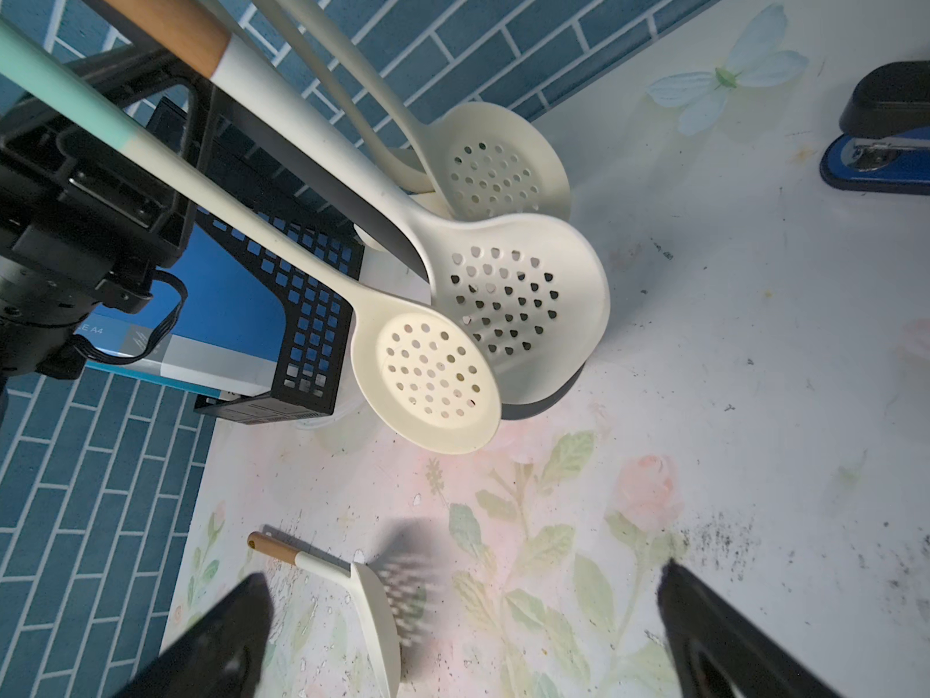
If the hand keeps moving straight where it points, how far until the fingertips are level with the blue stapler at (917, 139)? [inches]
7.6 inches

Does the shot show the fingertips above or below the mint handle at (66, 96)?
below

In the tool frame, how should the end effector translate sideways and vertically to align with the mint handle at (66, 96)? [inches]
left: 4.6 inches, up: 4.0 inches

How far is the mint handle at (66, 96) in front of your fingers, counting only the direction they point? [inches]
3.0 inches

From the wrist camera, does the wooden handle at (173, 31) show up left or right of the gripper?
left

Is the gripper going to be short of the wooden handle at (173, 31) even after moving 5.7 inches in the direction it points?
no

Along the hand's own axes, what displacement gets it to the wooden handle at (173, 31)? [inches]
left: 3.5 inches, up: 4.7 inches, forward: 3.5 inches

